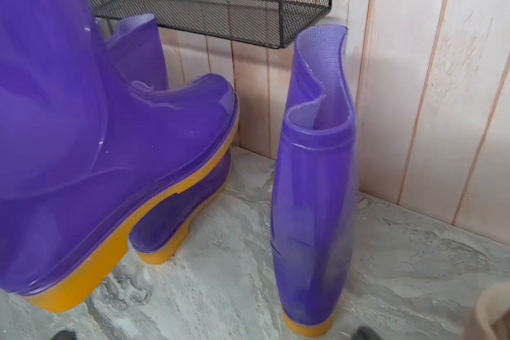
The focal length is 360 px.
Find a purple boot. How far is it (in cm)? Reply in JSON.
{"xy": [314, 181], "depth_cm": 24.2}
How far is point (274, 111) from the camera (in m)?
0.618
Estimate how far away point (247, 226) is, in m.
0.521
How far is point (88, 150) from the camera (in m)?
0.236
